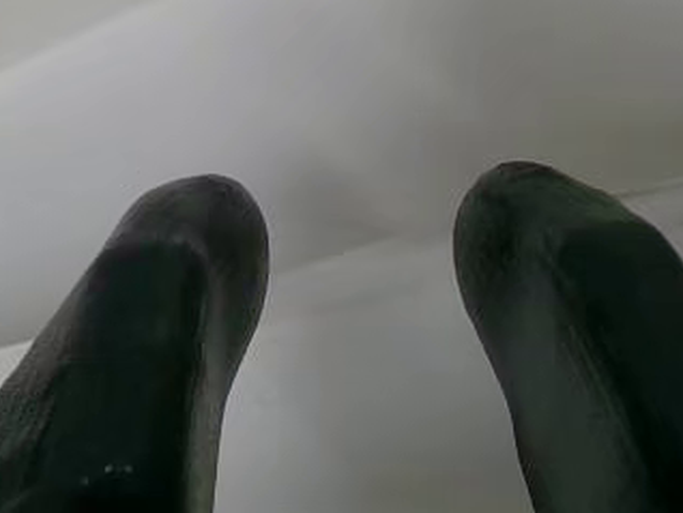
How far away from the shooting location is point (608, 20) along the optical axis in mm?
132

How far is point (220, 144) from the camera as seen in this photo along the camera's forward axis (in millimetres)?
153

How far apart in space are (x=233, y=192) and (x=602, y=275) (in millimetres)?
41

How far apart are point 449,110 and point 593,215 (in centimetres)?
6.5

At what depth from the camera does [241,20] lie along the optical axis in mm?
155

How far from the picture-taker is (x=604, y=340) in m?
0.066

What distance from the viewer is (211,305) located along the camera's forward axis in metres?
0.076

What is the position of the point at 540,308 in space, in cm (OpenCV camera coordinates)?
(1.7, 0.4, 7.6)

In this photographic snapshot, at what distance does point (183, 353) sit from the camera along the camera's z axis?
68 millimetres

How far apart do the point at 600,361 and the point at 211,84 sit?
4.22 inches

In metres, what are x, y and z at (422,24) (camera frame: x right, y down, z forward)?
(0.014, -0.039, 0.143)

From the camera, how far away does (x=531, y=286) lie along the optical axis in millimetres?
79

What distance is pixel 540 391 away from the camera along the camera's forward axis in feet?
0.254

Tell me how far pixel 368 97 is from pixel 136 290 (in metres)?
0.082

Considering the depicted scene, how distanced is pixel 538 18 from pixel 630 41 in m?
0.015

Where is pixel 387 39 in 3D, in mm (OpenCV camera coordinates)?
(8, -37, 145)

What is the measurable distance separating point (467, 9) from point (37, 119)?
0.088 m

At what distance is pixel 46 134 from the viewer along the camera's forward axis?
0.167 metres
